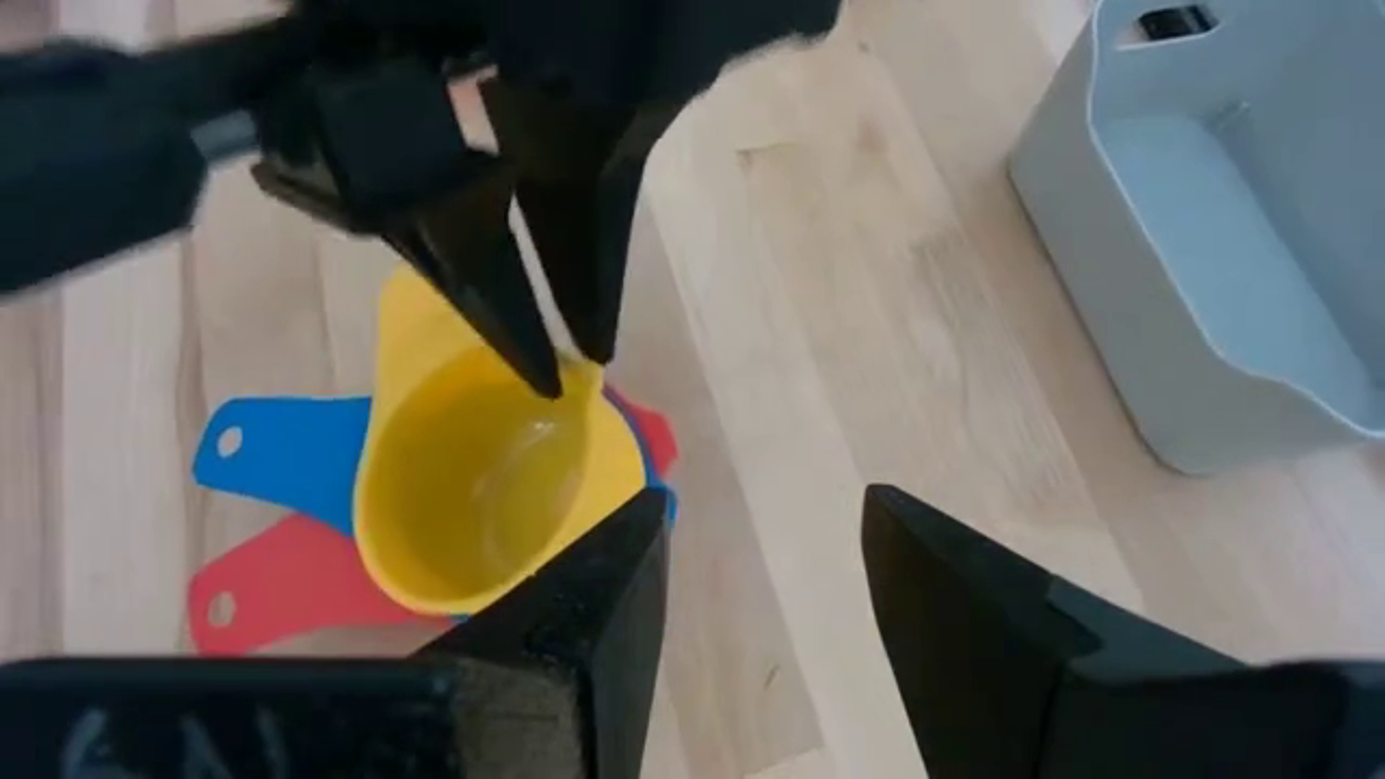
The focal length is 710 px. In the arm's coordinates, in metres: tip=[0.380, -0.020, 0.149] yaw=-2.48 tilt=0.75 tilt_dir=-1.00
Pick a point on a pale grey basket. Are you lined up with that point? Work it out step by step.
Pale grey basket: at (1199, 159)
Going straight down, the gripper lands at: (692, 610)
Offset right in the picture ~ 0.260 m
Offset up in the picture ~ 0.223 m
Picture right, in the arm's axes = (cos(yaw), sin(yaw)) = (cos(-2.48), sin(-2.48)) = (-0.789, -0.614)
Picture up, in the arm's axes = (-sin(yaw), cos(yaw)) = (0.614, -0.789)
Move = offset right * picture right + offset up * picture up = 0.260 * (-0.789, -0.614) + 0.223 * (0.614, -0.789) = (-0.068, -0.336) m
Goal = tip + move = (0.380, -0.020) + (-0.068, -0.336) = (0.312, -0.356) m
Length of the move = sqrt((-0.068)**2 + (-0.336)**2) = 0.343 m
Lined up (within 0.02 m)? 0.343 >= 0.02, so no
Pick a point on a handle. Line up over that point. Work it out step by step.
Handle: at (291, 587)
Going straight down, the gripper lands at: (692, 610)
Offset right in the picture ~ -0.118 m
Offset up in the picture ~ 0.000 m
Picture right, in the arm's axes = (cos(yaw), sin(yaw)) = (cos(-2.48), sin(-2.48)) = (-0.789, -0.614)
Picture up, in the arm's axes = (-sin(yaw), cos(yaw)) = (0.614, -0.789)
Move = offset right * picture right + offset up * picture up = -0.118 * (-0.789, -0.614) + 0.000 * (0.614, -0.789) = (0.093, 0.072) m
Goal = tip + move = (0.380, -0.020) + (0.093, 0.072) = (0.473, 0.052) m
Length of the move = sqrt(0.093**2 + 0.072**2) = 0.118 m
Lined up already (within 0.02 m)? 0.118 >= 0.02, so no
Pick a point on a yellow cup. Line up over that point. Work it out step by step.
Yellow cup: at (498, 466)
Going straight down, the gripper lands at: (692, 610)
Offset right in the picture ~ -0.065 m
Offset up in the picture ~ 0.040 m
Picture right, in the arm's axes = (cos(yaw), sin(yaw)) = (cos(-2.48), sin(-2.48)) = (-0.789, -0.614)
Picture up, in the arm's axes = (-sin(yaw), cos(yaw)) = (0.614, -0.789)
Move = offset right * picture right + offset up * picture up = -0.065 * (-0.789, -0.614) + 0.040 * (0.614, -0.789) = (0.076, 0.008) m
Goal = tip + move = (0.380, -0.020) + (0.076, 0.008) = (0.456, -0.012) m
Length of the move = sqrt(0.076**2 + 0.008**2) = 0.076 m
Lined up already (within 0.02 m)? 0.076 >= 0.02, so no
